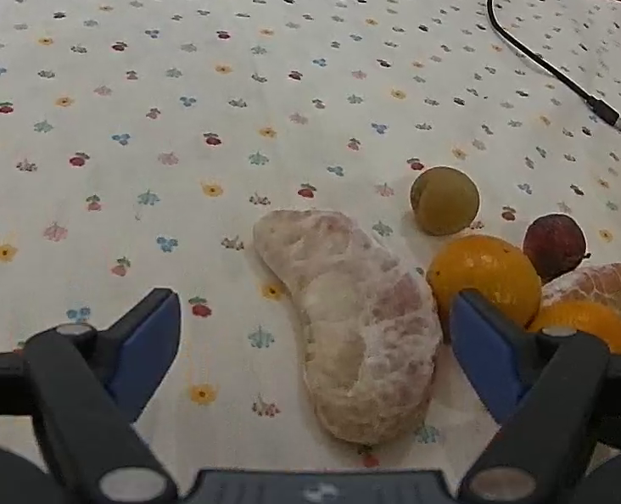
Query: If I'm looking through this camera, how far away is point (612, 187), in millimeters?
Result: About 298 mm
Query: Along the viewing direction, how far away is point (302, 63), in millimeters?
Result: About 308 mm
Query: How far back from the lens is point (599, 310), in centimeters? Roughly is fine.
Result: About 18 cm
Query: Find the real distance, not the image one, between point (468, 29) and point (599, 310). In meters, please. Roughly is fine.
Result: About 0.27 m
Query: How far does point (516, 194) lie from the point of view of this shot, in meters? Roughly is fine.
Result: About 0.27 m
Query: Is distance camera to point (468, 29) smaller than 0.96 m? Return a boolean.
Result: True
